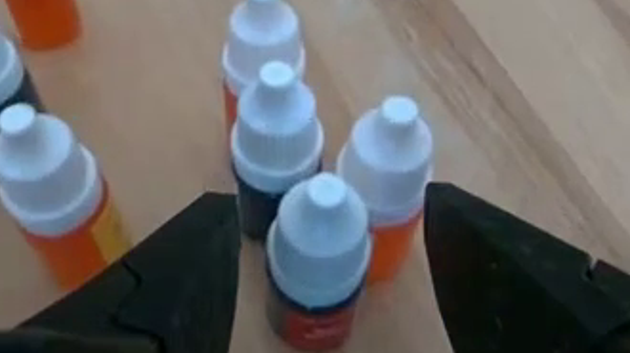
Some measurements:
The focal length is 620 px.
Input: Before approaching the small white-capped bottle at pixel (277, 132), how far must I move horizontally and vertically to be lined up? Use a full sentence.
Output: The lateral and vertical move bringing the gripper in line with the small white-capped bottle at pixel (277, 132) is 10 millimeters to the left and 12 millimeters up.
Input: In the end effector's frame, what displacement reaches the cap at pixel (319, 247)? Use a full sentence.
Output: The end effector reaches the cap at pixel (319, 247) with its fingertips after moving 3 millimeters to the left, 1 millimeter down and 12 millimeters back.
